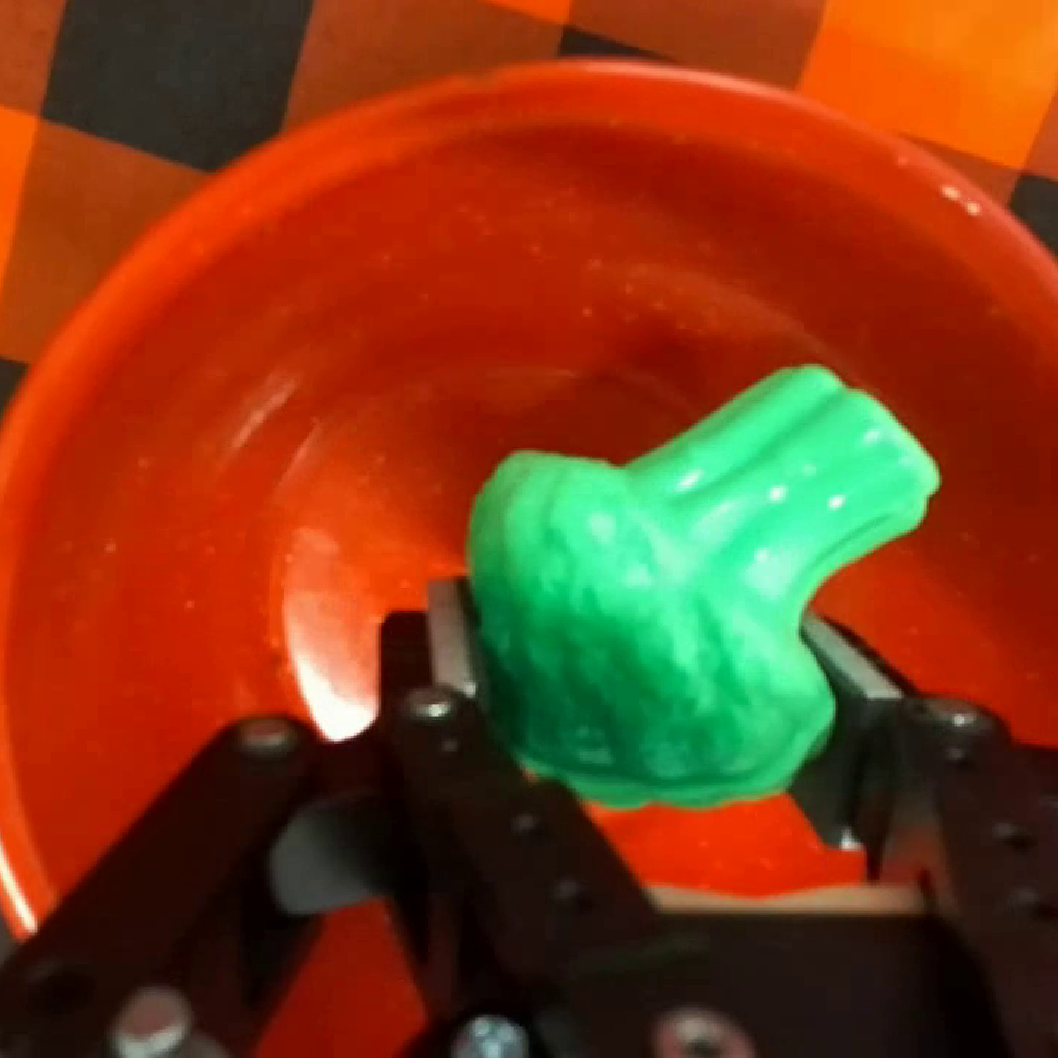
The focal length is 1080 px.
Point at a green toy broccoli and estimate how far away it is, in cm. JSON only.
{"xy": [656, 560], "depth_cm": 13.6}
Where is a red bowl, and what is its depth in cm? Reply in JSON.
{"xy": [538, 252], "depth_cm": 16.1}
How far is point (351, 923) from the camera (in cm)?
18.8
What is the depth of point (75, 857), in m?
0.157
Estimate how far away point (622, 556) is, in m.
0.136
